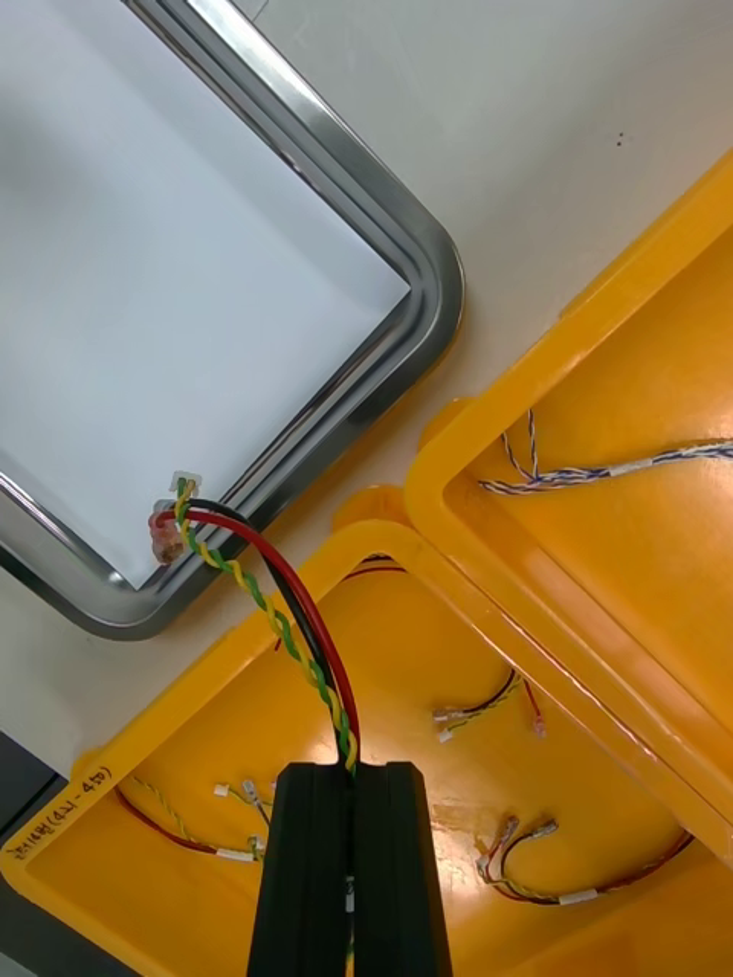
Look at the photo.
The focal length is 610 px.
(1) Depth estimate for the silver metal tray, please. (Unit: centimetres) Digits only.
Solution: 22.2
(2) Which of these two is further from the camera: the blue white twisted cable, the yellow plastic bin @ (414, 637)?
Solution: yellow plastic bin
